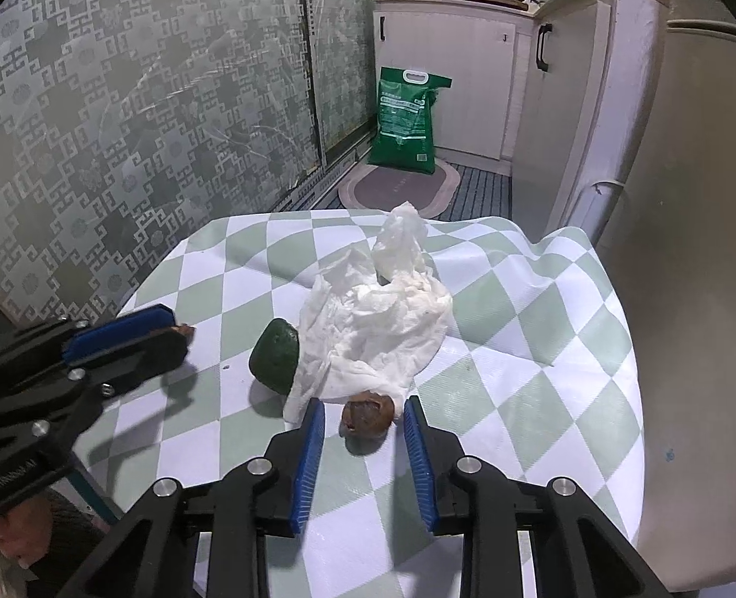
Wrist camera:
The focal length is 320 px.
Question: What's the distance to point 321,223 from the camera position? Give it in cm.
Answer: Somewhere near 20.4 cm.

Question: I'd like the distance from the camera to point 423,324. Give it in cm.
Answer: 13.7 cm from the camera.

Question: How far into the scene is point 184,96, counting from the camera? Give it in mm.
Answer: 411 mm, roughly.

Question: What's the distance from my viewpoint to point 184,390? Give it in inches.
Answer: Roughly 5.1 in from the viewpoint.

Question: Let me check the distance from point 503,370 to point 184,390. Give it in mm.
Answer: It comes to 148 mm.

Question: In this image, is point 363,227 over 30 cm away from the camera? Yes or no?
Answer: no

